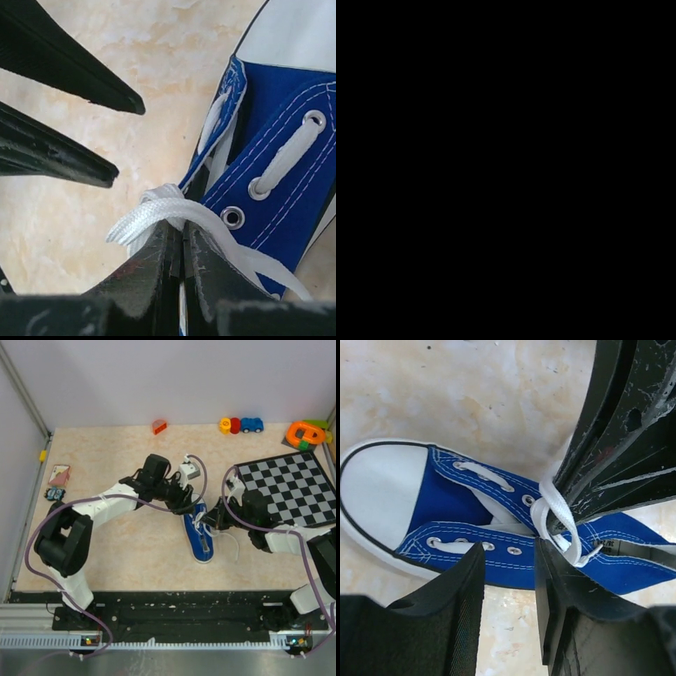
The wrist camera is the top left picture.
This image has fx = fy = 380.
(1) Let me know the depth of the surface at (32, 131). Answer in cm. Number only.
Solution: 11.9
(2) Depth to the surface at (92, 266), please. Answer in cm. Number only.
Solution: 30.5
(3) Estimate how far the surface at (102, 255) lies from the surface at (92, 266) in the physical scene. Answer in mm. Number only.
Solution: 15
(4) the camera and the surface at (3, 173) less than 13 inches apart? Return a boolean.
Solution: true
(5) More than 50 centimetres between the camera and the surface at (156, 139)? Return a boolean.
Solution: false
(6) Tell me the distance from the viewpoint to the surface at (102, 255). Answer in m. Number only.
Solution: 0.298
